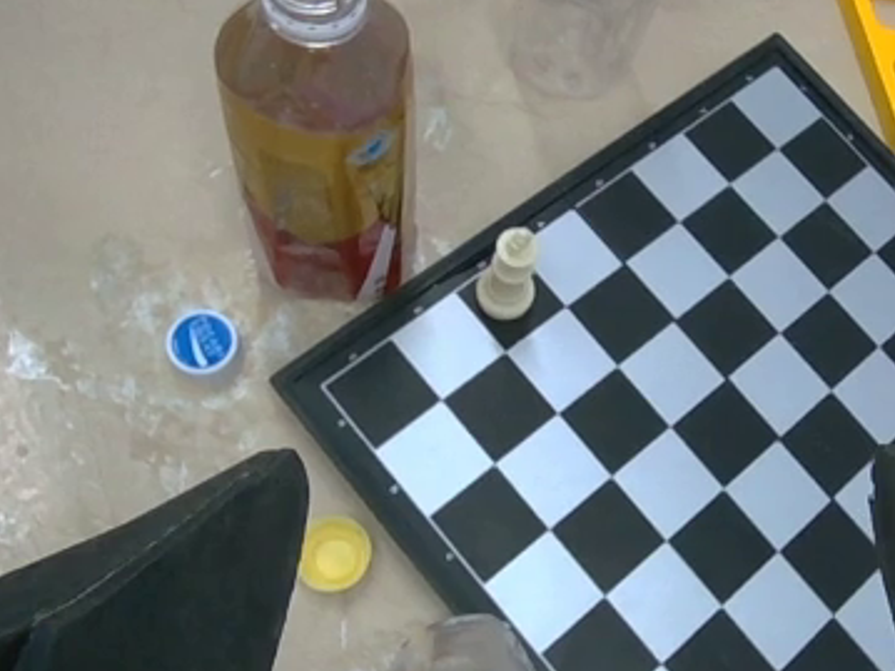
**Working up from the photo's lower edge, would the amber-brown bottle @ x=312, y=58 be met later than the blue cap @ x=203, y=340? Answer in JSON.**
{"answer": "yes"}

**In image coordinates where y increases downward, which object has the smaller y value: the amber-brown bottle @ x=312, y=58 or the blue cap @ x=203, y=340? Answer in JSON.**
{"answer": "the amber-brown bottle"}

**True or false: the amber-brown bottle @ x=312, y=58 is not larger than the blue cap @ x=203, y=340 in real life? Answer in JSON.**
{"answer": "false"}

